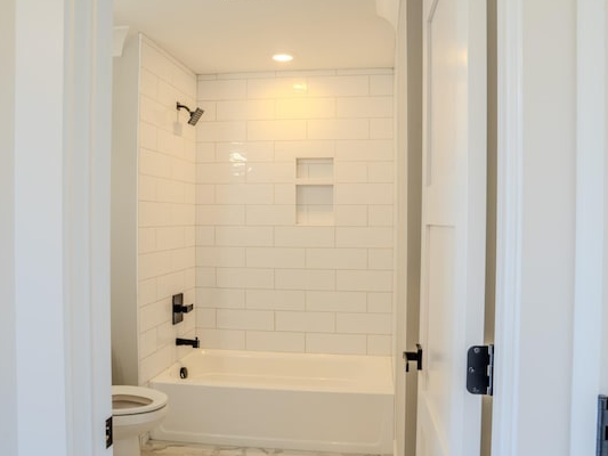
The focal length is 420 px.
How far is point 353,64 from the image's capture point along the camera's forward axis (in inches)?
130

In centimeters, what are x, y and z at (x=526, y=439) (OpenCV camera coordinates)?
(35, 33, 64)

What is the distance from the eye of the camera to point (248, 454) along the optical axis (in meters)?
2.79

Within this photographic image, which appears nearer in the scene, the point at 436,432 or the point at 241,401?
the point at 436,432

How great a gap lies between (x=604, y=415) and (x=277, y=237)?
119 inches

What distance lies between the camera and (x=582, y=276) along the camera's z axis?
0.61 metres

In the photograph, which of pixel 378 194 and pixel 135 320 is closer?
pixel 135 320

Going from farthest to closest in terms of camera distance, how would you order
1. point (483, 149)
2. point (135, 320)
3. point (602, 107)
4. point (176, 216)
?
point (176, 216), point (135, 320), point (483, 149), point (602, 107)

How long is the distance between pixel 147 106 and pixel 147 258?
1045 millimetres

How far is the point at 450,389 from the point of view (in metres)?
0.85

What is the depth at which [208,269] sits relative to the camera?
11.9 feet

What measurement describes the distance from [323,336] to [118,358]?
5.08ft

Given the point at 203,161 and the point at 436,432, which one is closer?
the point at 436,432

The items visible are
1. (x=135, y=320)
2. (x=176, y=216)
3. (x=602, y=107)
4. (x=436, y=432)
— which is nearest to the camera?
(x=602, y=107)

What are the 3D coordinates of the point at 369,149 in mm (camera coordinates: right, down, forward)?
(535, -641, 3408)

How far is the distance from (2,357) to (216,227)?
9.08ft

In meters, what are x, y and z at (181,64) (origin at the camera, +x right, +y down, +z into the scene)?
(-0.96, -1.30, 3.35)

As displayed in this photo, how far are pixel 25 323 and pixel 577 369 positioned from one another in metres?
0.99

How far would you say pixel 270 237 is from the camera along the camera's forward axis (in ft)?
11.7

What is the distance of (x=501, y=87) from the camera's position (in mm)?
675

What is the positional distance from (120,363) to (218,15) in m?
2.32

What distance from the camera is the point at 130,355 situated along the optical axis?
285 cm

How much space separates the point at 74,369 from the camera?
0.85 meters
